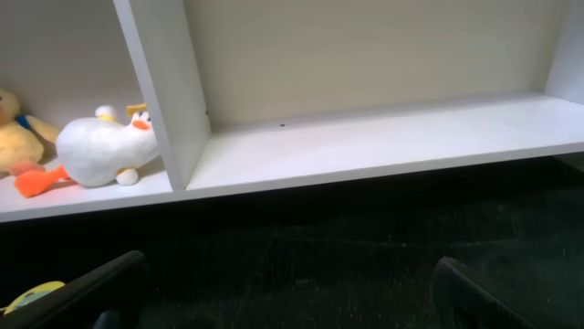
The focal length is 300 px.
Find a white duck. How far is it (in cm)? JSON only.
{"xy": [101, 149], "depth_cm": 31.4}
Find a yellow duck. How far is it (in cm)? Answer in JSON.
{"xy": [16, 131], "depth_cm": 38.0}
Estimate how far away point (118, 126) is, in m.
0.328
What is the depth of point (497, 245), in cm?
31.3
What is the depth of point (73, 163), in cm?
31.6
